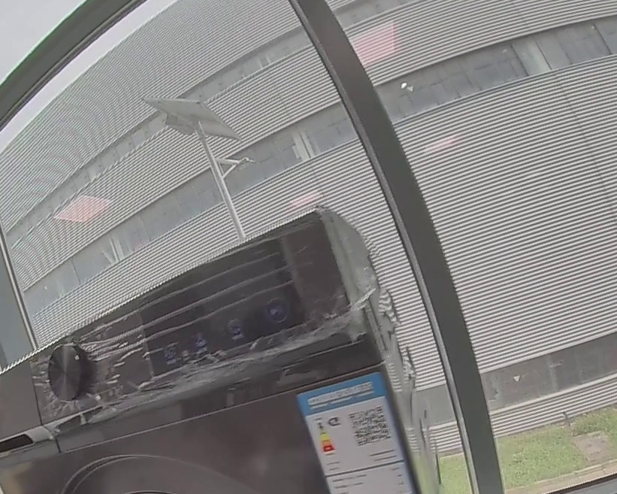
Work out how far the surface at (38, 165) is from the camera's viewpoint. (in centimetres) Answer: Depth: 137.3 centimetres.
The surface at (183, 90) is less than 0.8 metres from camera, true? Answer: No
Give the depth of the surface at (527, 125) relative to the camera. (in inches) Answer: About 37.7 inches.
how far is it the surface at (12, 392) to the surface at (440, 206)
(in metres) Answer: I get 0.974 metres.
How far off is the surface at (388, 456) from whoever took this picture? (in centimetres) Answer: The camera is 26.4 centimetres from the surface at (388, 456).
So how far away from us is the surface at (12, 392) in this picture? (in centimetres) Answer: Somewhere near 37.2 centimetres.
